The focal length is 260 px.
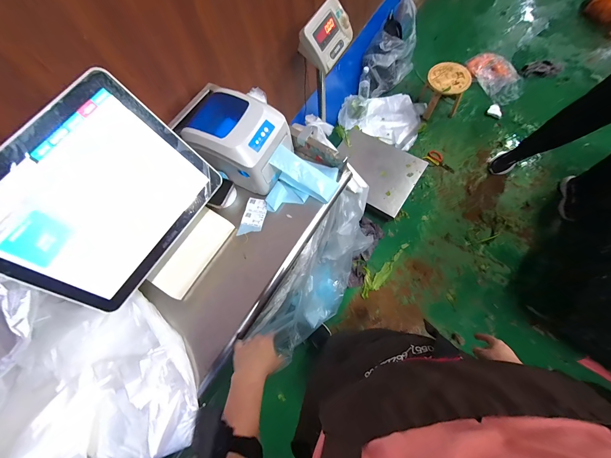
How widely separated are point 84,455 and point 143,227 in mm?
460

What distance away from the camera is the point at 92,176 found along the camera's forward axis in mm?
454

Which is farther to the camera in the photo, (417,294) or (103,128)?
(417,294)

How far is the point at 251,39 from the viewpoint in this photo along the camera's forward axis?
829mm

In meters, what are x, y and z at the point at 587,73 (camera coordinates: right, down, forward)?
(1.799, -0.993, 1.659)

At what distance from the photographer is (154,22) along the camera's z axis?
1.983 ft

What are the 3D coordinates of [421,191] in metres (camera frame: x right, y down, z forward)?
(0.660, -0.215, 1.483)

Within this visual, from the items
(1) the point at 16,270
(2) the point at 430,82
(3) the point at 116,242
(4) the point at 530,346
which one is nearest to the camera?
(1) the point at 16,270

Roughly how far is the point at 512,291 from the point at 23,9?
183.6cm

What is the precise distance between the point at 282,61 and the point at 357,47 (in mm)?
715

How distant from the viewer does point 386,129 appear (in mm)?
1637

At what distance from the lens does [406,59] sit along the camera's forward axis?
166.0 cm

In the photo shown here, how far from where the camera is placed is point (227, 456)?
331 millimetres

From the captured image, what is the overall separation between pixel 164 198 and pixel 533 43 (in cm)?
240.7

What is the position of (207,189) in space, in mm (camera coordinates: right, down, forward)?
(-214, -86, 568)

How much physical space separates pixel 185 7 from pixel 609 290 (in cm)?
165.0

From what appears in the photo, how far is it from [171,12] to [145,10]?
0.059 meters

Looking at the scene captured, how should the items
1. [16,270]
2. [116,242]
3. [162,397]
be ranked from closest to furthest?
[16,270] < [116,242] < [162,397]

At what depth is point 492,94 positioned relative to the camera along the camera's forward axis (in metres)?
1.623

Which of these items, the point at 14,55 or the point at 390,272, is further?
the point at 390,272

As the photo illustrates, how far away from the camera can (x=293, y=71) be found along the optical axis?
108.1 cm

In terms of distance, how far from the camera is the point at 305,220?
695 mm

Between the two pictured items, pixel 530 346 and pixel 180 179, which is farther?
pixel 530 346
